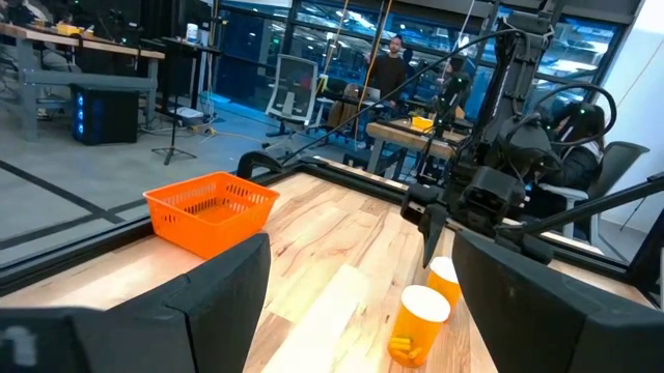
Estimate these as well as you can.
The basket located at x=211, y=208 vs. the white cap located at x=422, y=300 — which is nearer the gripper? the white cap
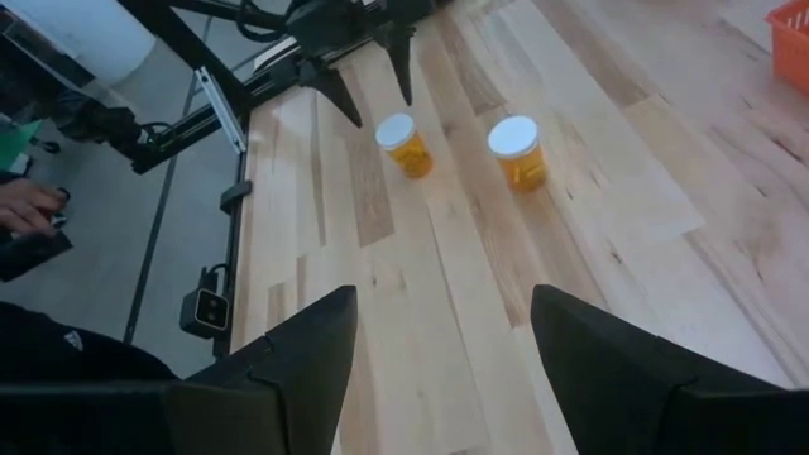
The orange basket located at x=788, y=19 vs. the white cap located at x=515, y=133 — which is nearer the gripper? the white cap
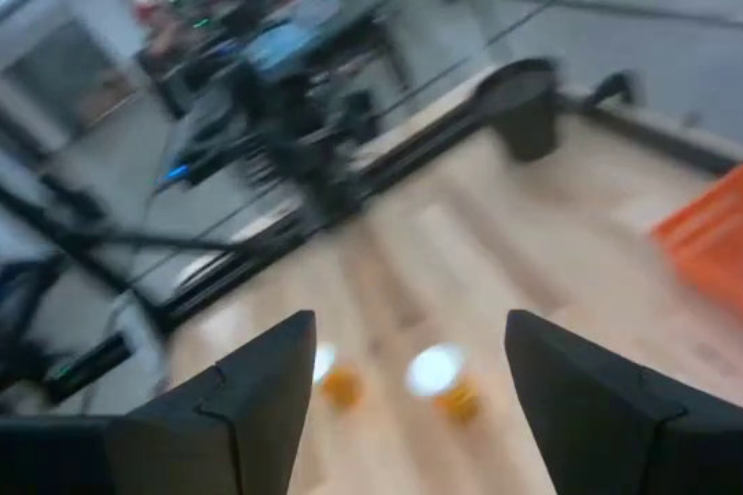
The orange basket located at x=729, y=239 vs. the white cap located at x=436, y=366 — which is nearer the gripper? the white cap
